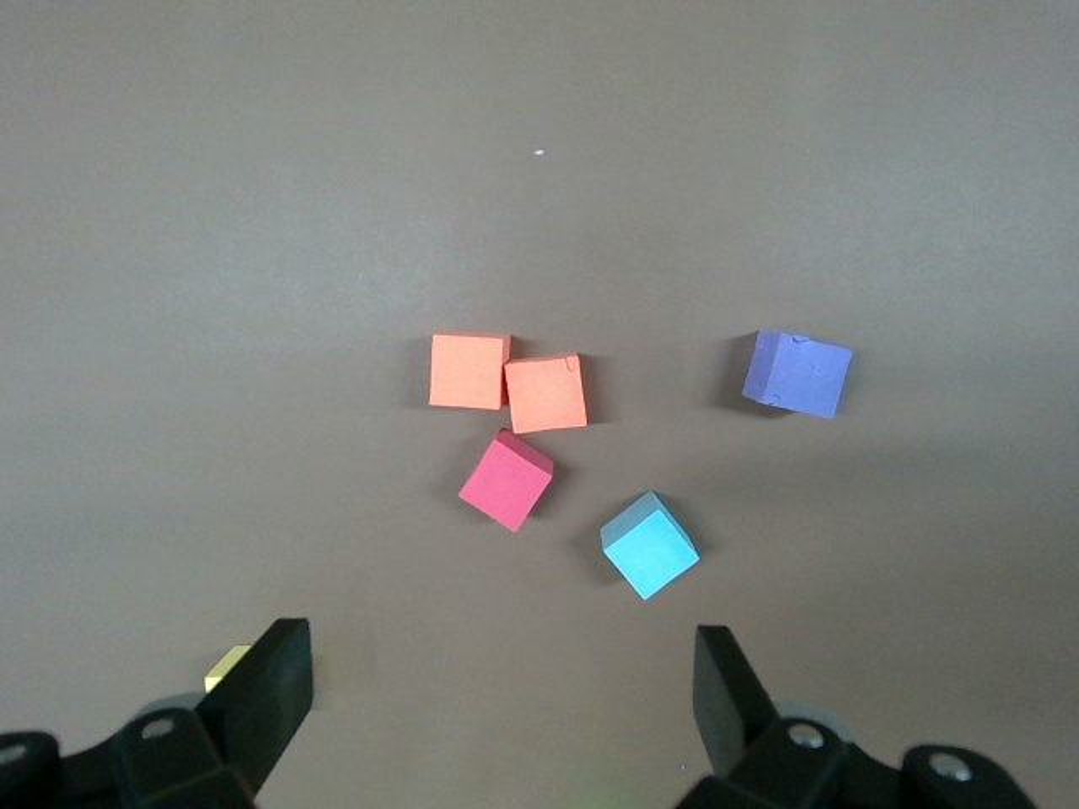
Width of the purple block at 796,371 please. Close to 7.5 centimetres.
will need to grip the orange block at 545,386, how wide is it It measures about 6.1 centimetres.
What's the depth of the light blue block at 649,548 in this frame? Maybe 56.2 centimetres.
